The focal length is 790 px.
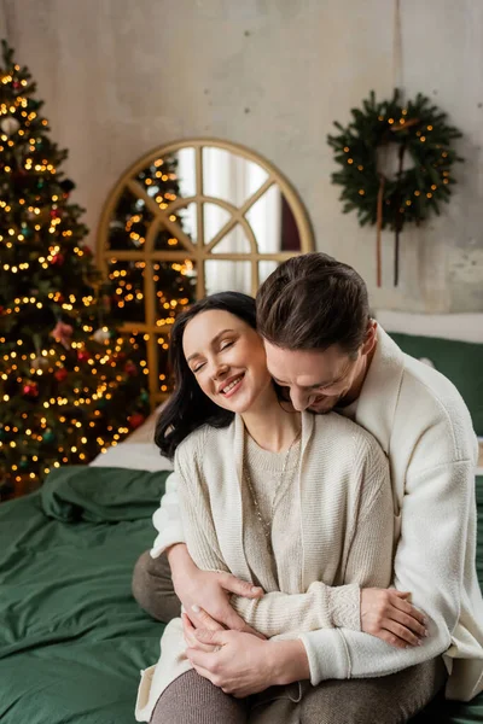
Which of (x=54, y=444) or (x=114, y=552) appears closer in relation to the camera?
(x=114, y=552)

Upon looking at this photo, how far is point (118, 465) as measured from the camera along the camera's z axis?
9.60 feet

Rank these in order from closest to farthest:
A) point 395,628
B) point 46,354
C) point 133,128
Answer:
point 395,628, point 46,354, point 133,128

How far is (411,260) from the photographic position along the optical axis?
3.69 metres

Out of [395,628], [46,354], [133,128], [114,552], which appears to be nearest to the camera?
[395,628]

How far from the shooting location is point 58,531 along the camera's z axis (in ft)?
7.68

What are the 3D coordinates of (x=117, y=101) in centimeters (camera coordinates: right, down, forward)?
(-61, -128, 389)

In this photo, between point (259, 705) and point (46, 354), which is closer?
point (259, 705)

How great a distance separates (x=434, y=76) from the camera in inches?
137

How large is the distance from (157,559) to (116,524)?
56 cm

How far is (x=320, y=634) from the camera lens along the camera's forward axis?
1318mm

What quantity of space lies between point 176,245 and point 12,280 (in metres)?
1.01

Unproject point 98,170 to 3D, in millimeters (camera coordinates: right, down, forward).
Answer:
(-718, -960, 3959)

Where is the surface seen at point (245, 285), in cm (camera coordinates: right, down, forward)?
(2, -38, 391)

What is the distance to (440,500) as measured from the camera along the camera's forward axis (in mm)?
1308

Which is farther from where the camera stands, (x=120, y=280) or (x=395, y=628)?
(x=120, y=280)

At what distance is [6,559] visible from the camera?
7.04 feet

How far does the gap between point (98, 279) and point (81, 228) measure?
0.76 feet

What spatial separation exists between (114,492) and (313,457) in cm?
119

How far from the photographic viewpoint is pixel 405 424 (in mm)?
1351

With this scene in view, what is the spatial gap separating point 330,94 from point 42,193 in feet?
4.55

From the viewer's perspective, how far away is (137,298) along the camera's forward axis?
4.02 m

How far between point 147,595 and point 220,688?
0.56 m
